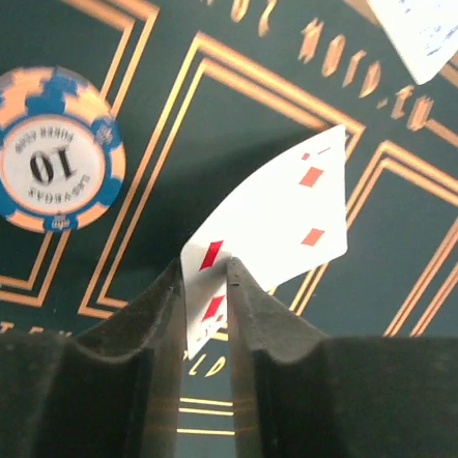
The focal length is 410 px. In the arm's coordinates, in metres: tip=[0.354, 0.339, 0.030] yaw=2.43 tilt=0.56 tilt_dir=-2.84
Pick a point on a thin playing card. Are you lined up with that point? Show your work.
Thin playing card: at (421, 1)
Going straight down, the gripper lands at: (206, 267)
Gap right in the picture ≈ 0.087 m
Gap up in the picture ≈ 0.090 m
Picture right, in the arm's axes = (cos(yaw), sin(yaw)) = (cos(2.43), sin(2.43)) = (-0.757, 0.653)
Picture up, in the arm's axes = (-sin(yaw), cos(yaw)) = (-0.653, -0.757)
Move = gap right · picture right + gap up · picture up = 0.087 · (-0.757, 0.653) + 0.090 · (-0.653, -0.757) = (-0.125, -0.011) m
New position = tip + move = (0.354, 0.339) + (-0.125, -0.011) = (0.229, 0.328) m
Length of the move = √((-0.125)² + (-0.011)²) = 0.125 m
Lined up (within 0.02 m)? 0.125 ≥ 0.02, so no
